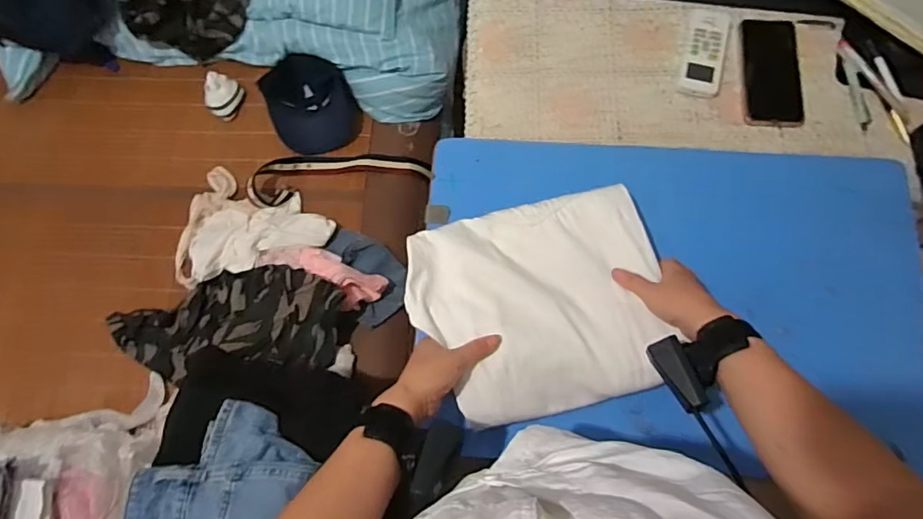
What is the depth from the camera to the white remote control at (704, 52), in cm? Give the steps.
Edges: (712, 9), (696, 96)
Physical span across the line of sight ≈ 12.3 cm
Apparent span = √((712 − 696)² + (96 − 9)²) = 88 px
Focal length ≈ 510 px
Depth = focal length × physical span / apparent span = 510 × 12.3 / 88 = 71.3 cm
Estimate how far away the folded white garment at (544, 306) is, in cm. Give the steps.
Edges: (412, 325), (658, 258)
Physical span across the line of sight ≈ 28.5 cm
Apparent span = √((658 − 412)² + (325 − 258)²) = 255 px
Depth = focal length × physical span / apparent span = 510 × 28.5 / 255 = 57.0 cm
